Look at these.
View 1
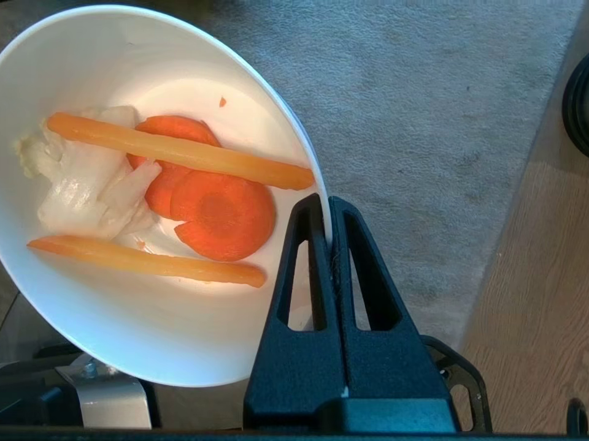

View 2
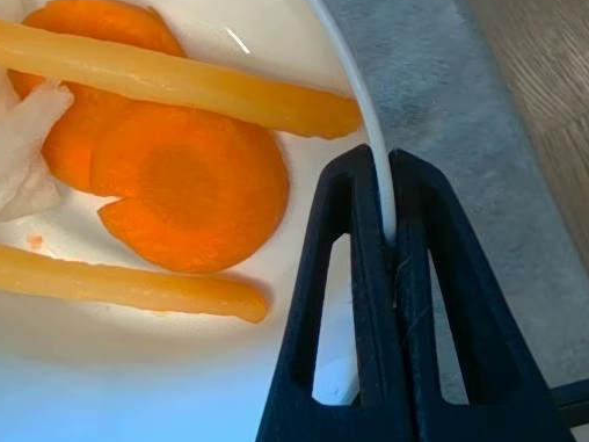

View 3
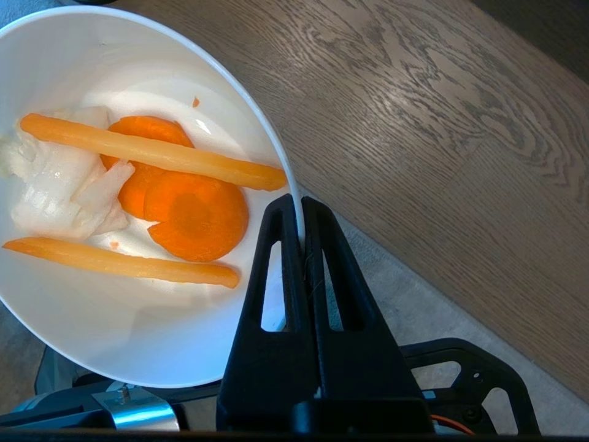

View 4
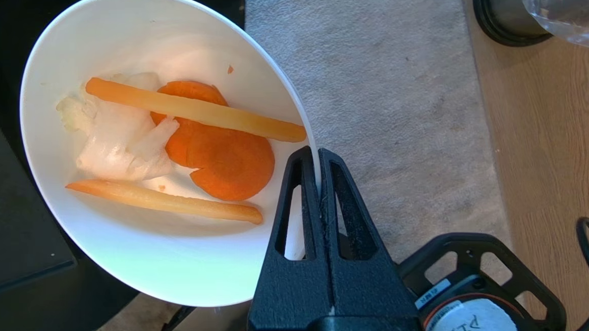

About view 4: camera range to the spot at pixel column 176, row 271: 14.5 cm
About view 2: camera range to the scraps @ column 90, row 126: 15.4 cm
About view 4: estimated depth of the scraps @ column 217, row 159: 14.4 cm
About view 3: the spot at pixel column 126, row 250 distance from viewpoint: 15.8 cm
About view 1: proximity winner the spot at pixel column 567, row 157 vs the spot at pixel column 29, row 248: the spot at pixel column 29, row 248
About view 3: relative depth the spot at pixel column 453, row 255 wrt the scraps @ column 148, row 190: 61.6 cm
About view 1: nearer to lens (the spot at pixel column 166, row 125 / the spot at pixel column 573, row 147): the spot at pixel column 166, row 125
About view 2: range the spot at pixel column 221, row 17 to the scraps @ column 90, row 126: 3.5 cm
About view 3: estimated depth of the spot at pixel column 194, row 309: 16.1 cm
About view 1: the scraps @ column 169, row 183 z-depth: 14.6 cm
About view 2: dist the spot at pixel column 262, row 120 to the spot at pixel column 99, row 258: 5.6 cm
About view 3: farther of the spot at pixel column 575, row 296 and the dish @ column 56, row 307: the spot at pixel column 575, row 296
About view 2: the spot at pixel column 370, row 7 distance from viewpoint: 73.4 cm
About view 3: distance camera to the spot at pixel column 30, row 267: 14.1 cm
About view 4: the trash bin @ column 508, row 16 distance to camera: 69.3 cm
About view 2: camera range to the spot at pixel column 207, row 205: 15.3 cm
